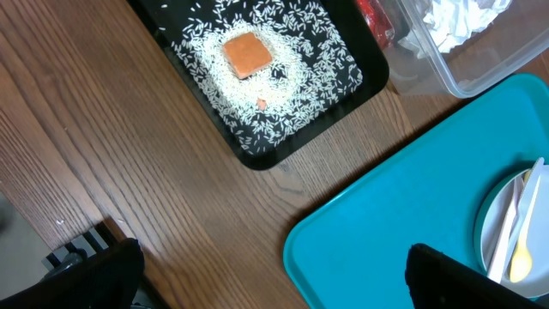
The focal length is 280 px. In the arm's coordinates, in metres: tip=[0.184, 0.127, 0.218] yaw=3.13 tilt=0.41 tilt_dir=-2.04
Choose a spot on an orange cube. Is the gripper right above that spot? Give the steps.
Orange cube: pixel (249, 52)
Going straight down, the gripper lands at: (236, 166)
Error right in the image ≈ 0.011 m
Error up in the image ≈ 0.119 m
Image right, in the arm's axes = (cos(yaw), sin(yaw)) = (cos(3.13), sin(3.13)) = (-1.000, 0.012)
Image up, in the arm's axes = (-sin(yaw), cos(yaw)) = (-0.012, -1.000)
Move = error right × image right + error up × image up = 0.011 × (-1.000, 0.012) + 0.119 × (-0.012, -1.000) = (-0.012, -0.119) m
Goal = tip + move = (0.184, 0.127) + (-0.012, -0.119) = (0.172, 0.008) m
Length of the move = √((-0.012)² + (-0.119)²) = 0.120 m
Lined up (within 0.02 m)? 0.120 ≥ 0.02, so no
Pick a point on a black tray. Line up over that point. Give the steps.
Black tray: pixel (253, 154)
Going straight down, the gripper lands at: (236, 166)
Error right in the image ≈ 0.019 m
Error up in the image ≈ 0.013 m
Image right, in the arm's axes = (cos(yaw), sin(yaw)) = (cos(3.13), sin(3.13)) = (-1.000, 0.012)
Image up, in the arm's axes = (-sin(yaw), cos(yaw)) = (-0.012, -1.000)
Move = error right × image right + error up × image up = 0.019 × (-1.000, 0.012) + 0.013 × (-0.012, -1.000) = (-0.019, -0.013) m
Goal = tip + move = (0.184, 0.127) + (-0.019, -0.013) = (0.165, 0.114) m
Length of the move = √((-0.019)² + (-0.013)²) = 0.023 m
Already lined up (within 0.02 m)? 0.023 ≥ 0.02, so no
